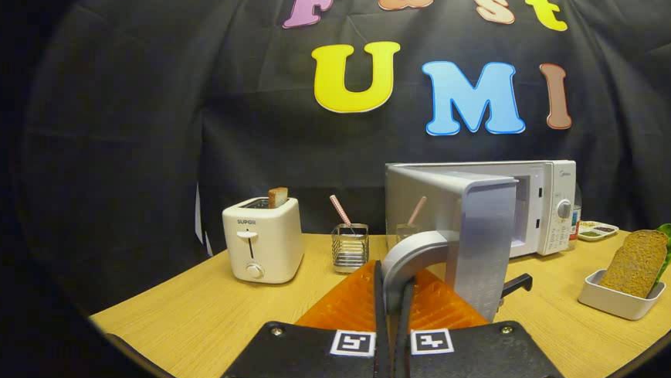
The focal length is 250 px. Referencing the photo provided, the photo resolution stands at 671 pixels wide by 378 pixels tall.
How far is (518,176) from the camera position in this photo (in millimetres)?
387

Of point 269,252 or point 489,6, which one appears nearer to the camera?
point 269,252

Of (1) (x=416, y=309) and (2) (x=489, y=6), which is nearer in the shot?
(1) (x=416, y=309)

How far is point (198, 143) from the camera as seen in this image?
856 mm

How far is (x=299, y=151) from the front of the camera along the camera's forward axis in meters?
0.823

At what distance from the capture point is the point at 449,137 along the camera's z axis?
27.84 inches

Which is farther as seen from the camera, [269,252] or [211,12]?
[211,12]

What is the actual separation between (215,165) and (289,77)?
45.0 cm

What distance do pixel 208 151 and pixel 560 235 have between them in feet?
3.650

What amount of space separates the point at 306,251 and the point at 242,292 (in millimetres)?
260

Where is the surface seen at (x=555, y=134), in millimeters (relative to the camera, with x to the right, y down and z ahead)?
(767, -205, 625)

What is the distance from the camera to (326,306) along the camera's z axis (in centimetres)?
9.8

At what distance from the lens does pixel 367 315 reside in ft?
0.294

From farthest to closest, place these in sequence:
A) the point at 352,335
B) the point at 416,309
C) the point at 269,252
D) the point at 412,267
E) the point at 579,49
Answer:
the point at 579,49 > the point at 269,252 > the point at 412,267 > the point at 416,309 > the point at 352,335

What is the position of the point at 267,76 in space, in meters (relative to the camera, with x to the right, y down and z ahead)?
(-0.271, -0.457, 0.824)

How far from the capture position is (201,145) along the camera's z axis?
876 millimetres

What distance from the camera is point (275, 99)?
82.0cm

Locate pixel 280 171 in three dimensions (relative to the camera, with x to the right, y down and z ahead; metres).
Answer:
(-0.188, -0.062, 0.845)

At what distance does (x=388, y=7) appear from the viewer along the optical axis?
74.0cm

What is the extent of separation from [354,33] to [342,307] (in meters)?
0.971

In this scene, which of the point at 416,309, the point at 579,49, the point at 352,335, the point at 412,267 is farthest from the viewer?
the point at 579,49

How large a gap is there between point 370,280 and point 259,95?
0.882 m

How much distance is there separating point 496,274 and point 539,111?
0.876 m
